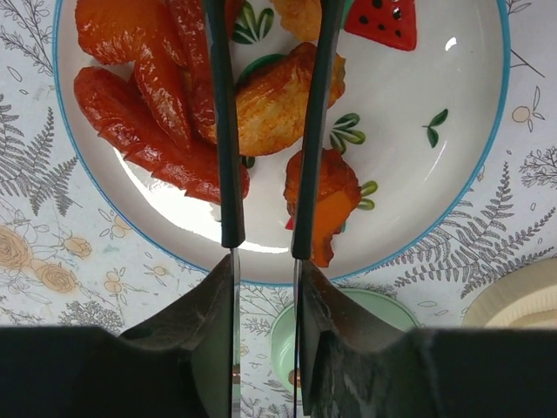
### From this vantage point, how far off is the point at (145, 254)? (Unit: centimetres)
Close to 25.2 centimetres.

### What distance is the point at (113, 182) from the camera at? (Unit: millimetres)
Depth: 204 millimetres.

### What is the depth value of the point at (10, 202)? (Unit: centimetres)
Maybe 23.7 centimetres.

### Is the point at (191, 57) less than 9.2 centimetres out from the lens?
No

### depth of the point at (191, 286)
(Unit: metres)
Approximately 0.264 metres.

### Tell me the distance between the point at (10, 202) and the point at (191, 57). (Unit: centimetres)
Best guess: 16.9 centimetres.

